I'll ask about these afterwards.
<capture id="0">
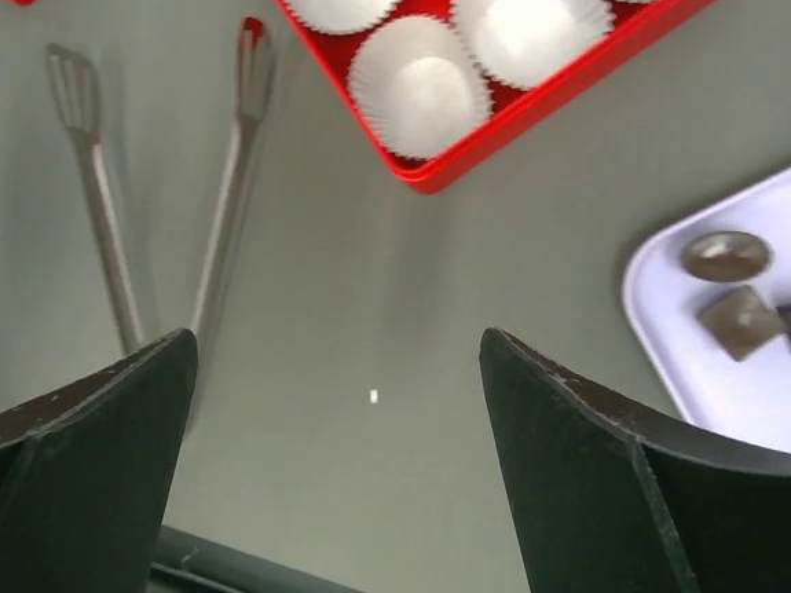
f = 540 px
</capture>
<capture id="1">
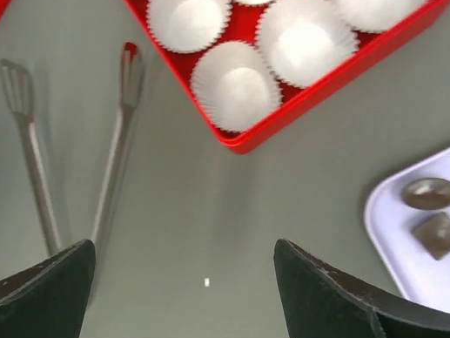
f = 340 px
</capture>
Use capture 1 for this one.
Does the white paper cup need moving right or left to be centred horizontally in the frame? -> Left
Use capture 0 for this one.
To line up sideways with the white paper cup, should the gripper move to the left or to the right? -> Right
